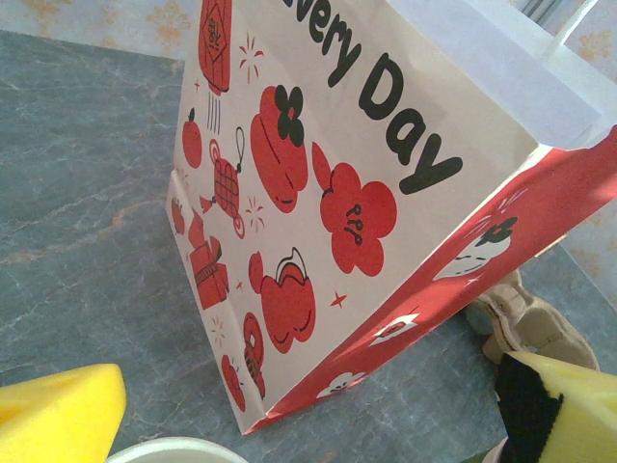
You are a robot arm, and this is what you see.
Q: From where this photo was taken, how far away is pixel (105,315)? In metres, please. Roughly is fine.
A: 0.28
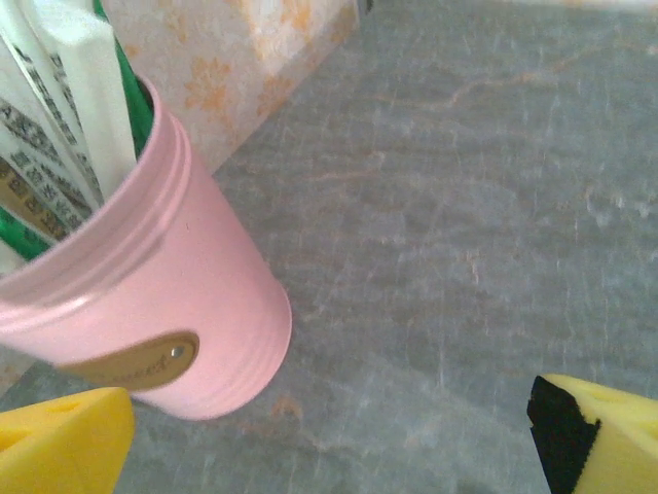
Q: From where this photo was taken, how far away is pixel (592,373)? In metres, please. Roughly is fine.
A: 0.20
